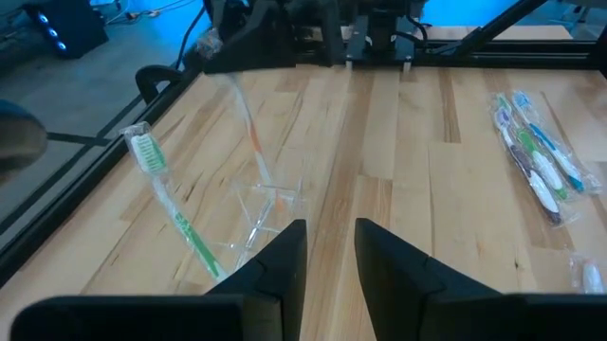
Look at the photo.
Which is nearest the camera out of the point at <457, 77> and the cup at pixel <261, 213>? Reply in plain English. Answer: The cup at pixel <261, 213> is closest.
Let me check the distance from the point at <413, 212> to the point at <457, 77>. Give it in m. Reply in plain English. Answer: roughly 0.316 m
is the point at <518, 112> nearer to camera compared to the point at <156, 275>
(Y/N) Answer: N.
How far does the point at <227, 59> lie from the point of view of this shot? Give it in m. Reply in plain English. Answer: Maybe 0.258 m.
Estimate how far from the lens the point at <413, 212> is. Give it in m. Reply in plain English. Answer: It's 0.347 m away.
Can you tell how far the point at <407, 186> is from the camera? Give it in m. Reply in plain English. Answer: I'd say 0.374 m.
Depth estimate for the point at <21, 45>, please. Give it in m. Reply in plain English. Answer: The camera is 3.127 m from the point at <21, 45>.
